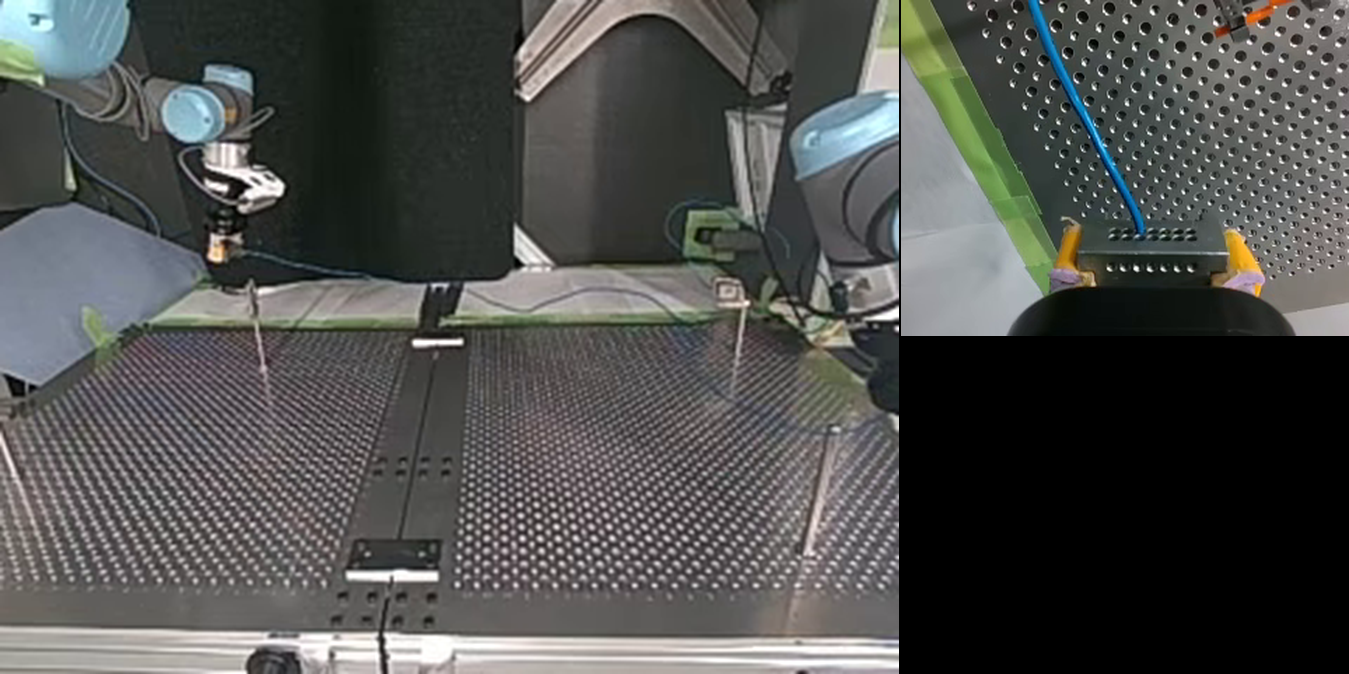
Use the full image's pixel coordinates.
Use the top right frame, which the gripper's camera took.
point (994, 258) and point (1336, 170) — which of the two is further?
point (994, 258)

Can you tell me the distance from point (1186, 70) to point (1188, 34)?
0.029 m

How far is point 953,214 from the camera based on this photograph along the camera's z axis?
1.405ft

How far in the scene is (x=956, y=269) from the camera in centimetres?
47.9

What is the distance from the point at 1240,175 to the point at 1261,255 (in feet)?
0.356

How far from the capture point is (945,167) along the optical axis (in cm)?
39.3

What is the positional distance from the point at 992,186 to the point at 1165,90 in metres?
0.185

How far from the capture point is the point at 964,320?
1.745ft

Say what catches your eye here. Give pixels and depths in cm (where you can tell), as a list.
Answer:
- orange-and-black clip (1241, 22): 13.6 cm
- black connector (1148, 251)
- blue cable (1090, 129)

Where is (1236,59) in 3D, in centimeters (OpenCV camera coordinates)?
(8.3, -8.1, 31.5)

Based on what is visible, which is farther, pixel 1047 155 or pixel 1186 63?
pixel 1047 155

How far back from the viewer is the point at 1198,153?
0.362 metres

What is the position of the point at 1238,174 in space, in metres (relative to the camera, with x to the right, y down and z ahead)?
(0.102, 0.006, 0.370)

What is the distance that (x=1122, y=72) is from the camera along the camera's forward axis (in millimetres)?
323

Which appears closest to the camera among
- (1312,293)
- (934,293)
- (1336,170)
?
(1336,170)

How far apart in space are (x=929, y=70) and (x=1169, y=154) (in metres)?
0.199

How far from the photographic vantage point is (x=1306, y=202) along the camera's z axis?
1.259 feet

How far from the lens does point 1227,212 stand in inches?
15.63
